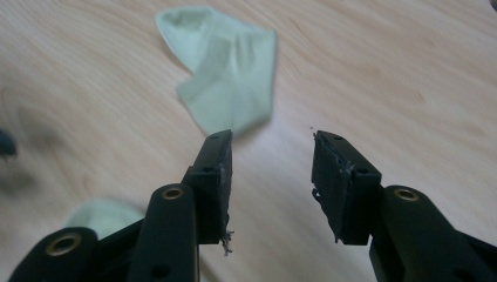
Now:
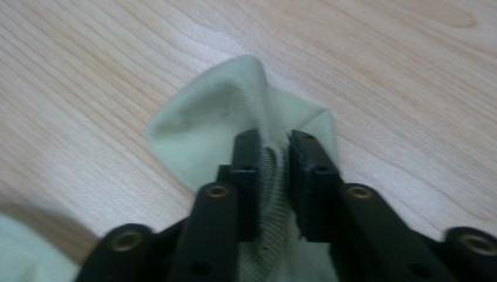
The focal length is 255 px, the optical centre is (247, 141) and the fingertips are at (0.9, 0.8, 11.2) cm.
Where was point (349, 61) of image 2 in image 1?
[337, 121]
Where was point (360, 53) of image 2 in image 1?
[345, 116]
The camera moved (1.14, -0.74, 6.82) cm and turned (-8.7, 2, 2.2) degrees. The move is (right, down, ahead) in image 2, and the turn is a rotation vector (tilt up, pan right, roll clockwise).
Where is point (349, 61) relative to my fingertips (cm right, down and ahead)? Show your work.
Same point in image 1: (337, 121)
Lens distortion: small, but the shift is too small to rely on once the turn is undone
Estimated depth ~ 13.3 cm
Right of the camera = (x - centre x) * depth / focal length = (349 - 247) * 13.3 / 255 = 5.3 cm
Down from the camera = (y - centre y) * depth / focal length = (61 - 141) * 13.3 / 255 = -4.2 cm
From the fingertips = (right, down, depth) - fingertips = (5.3, -4.2, 13.3) - (0.9, 0.8, 11.2) = (4.4, -5.0, 2.1) cm
Between the fingers? no
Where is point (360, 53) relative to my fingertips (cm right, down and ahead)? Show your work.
Same point in image 1: (345, 116)
Lens distortion: small
Without the rotation = (345, 116) rotated by (8.7, -2, -2.2) degrees = (336, 73)
Parallax in x = 336 - 360 = -24 px
Pixels from centre = 336 - 247 = 89 px
Depth = (focal length * move right - pixels from centre * move ahead) / parallax = (255 * 1.14 - 89 * 6.82) / (-24) = (290.7 - 606.98) / (-24) = -316.28 / (-24) = 13.2 cm
Right of the camera = (x - centre x) * depth / focal length = (360 - 247) * 13.2 / 255 = 5.8 cm
Down from the camera = (y - centre y) * depth / focal length = (53 - 141) * 13.2 / 255 = -4.6 cm
From the fingertips = (right, down, depth) - fingertips = (5.8, -4.6, 13.2) - (0.9, 0.8, 11.2) = (4.9, -5.4, 2.0) cm
Between the fingers? no
